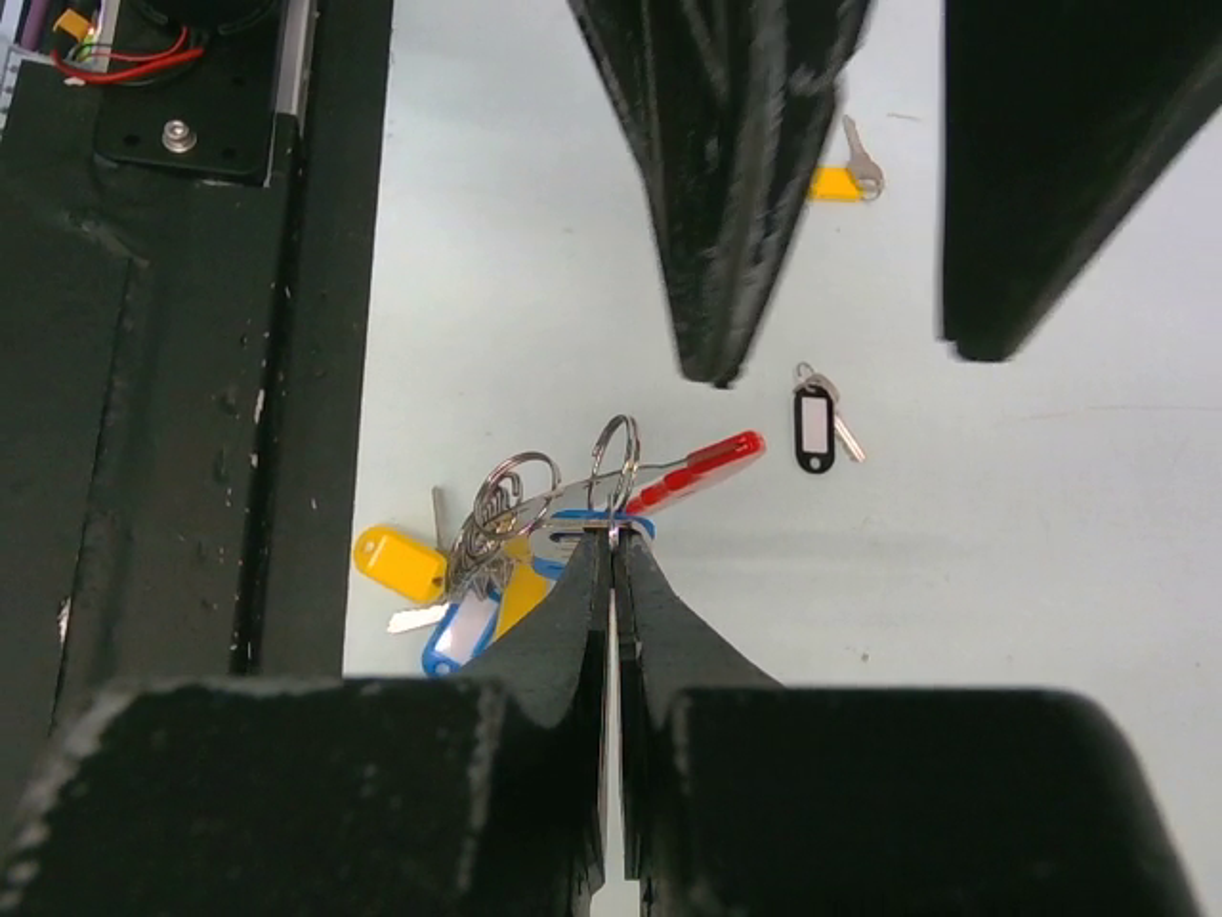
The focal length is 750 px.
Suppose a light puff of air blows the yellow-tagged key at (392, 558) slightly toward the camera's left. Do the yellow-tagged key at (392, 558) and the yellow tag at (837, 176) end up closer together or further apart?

further apart

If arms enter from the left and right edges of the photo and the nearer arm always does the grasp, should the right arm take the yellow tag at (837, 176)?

yes

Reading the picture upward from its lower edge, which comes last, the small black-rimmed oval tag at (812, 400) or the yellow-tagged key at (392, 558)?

the small black-rimmed oval tag

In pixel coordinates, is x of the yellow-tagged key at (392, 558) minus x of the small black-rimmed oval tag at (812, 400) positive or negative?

negative

